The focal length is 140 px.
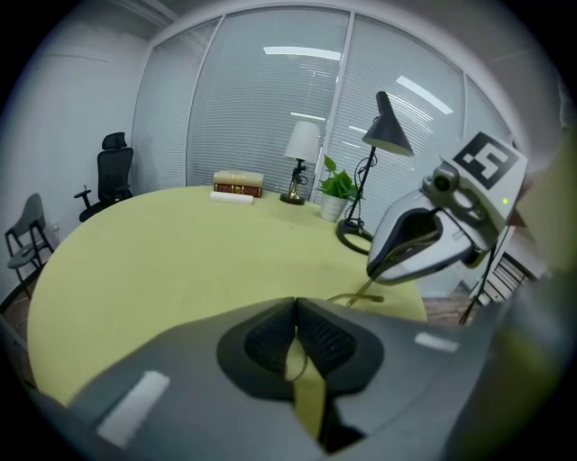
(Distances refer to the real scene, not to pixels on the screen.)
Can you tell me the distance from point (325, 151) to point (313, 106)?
12.06 inches

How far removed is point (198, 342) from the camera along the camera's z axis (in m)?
0.040

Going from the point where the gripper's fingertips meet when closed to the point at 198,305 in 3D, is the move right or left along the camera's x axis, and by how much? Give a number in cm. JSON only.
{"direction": "left", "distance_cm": 12.0}

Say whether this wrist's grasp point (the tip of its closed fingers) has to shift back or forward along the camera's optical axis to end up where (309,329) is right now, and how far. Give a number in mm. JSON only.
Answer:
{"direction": "back", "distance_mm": 27}

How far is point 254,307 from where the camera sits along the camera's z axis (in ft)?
0.270

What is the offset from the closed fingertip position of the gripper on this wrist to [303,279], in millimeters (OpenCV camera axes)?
(12, 29, 103)

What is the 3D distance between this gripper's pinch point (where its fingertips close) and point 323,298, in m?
0.097

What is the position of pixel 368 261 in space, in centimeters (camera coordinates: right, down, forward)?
(8.1, 3.5, 13.1)

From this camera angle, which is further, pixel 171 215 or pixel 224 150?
pixel 224 150

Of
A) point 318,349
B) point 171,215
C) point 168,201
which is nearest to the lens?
point 318,349

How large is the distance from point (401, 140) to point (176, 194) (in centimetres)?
79.2

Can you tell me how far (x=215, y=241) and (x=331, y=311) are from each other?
0.255 meters

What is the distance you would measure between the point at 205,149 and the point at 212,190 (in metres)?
0.570

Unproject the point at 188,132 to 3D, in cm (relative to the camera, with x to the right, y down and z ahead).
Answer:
(-83.6, -79.0, 81.4)

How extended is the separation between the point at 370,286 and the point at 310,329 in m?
0.196

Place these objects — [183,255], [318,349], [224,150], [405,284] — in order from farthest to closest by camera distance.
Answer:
1. [224,150]
2. [405,284]
3. [183,255]
4. [318,349]

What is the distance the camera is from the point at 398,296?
0.203 meters

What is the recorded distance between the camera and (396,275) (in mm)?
105

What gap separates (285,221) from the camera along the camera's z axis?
42.2 centimetres

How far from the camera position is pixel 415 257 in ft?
0.331

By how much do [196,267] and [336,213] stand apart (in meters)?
0.464

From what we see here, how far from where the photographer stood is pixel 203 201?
45.3 centimetres

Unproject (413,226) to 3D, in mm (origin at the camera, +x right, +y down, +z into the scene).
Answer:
(142, -3, 127)

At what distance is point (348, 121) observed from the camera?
0.688 m

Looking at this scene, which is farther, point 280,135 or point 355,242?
point 280,135

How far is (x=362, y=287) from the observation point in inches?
8.19

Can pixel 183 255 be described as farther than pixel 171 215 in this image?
No
